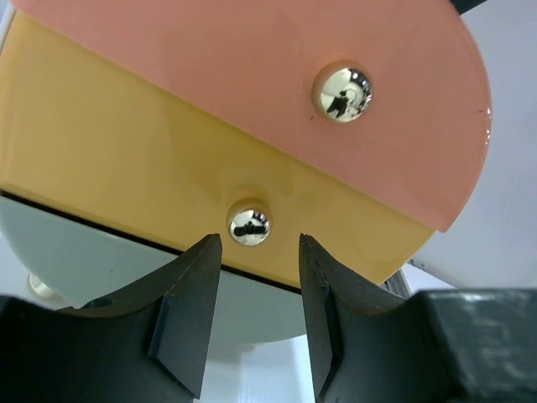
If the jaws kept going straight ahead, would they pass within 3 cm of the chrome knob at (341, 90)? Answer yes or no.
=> No
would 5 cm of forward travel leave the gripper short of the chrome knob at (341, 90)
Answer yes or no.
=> No
